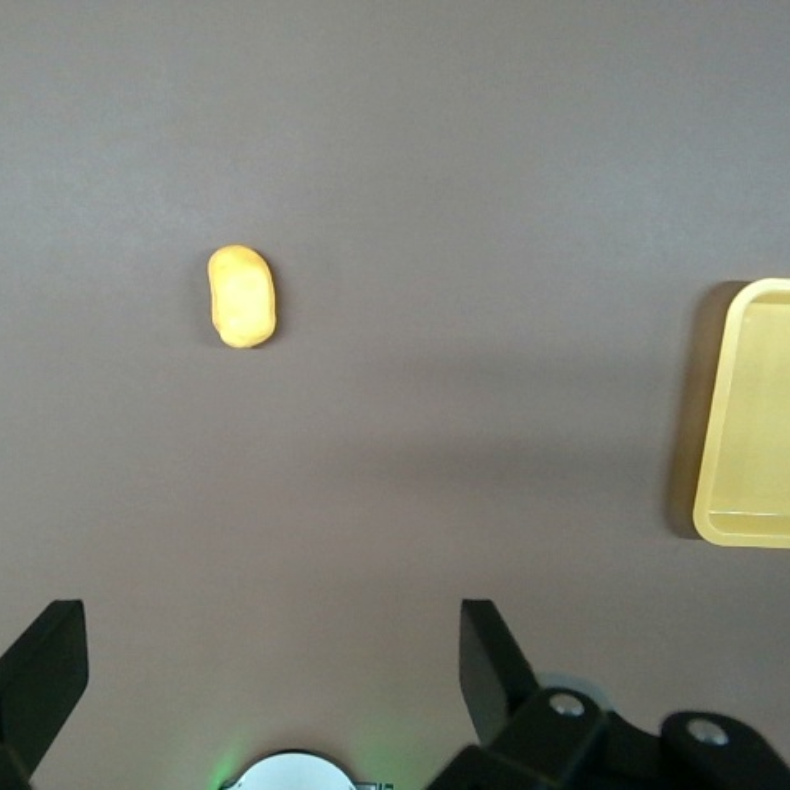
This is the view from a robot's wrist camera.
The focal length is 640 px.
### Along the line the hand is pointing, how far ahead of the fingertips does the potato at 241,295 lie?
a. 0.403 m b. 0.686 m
a

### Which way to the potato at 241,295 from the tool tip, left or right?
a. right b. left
b

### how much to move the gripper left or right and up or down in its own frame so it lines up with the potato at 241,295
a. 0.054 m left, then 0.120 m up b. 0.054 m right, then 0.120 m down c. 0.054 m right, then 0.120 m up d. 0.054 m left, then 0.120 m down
a

